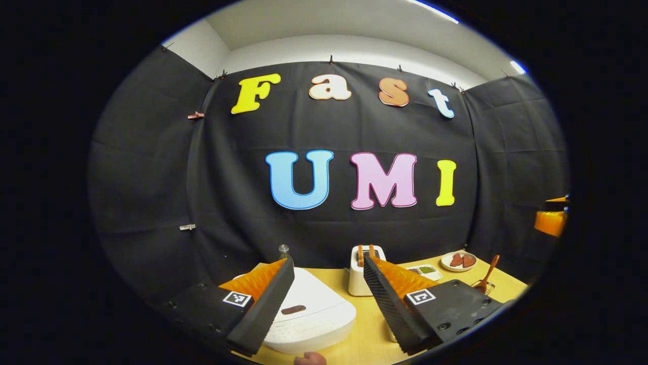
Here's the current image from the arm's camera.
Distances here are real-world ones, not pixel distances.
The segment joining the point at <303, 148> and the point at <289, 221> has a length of 0.404m.
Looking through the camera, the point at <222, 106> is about 0.747m away.
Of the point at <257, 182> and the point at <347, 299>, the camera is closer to the point at <347, 299>.
